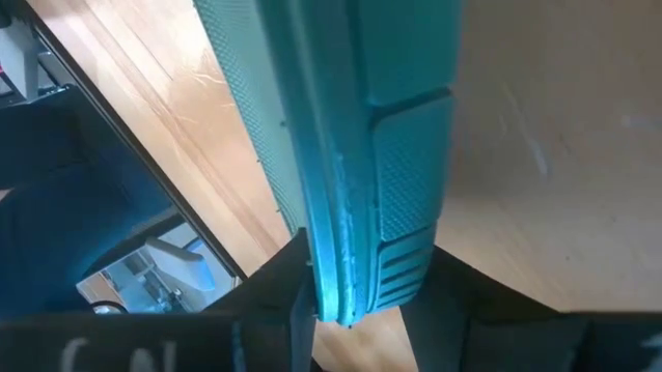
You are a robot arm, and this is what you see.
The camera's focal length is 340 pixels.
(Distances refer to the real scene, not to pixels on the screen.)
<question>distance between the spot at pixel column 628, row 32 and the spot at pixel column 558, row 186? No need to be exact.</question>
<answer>4 cm</answer>
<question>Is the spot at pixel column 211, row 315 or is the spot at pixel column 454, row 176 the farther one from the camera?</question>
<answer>The spot at pixel column 454, row 176</answer>
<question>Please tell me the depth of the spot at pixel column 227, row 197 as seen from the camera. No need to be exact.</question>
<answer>24 cm</answer>
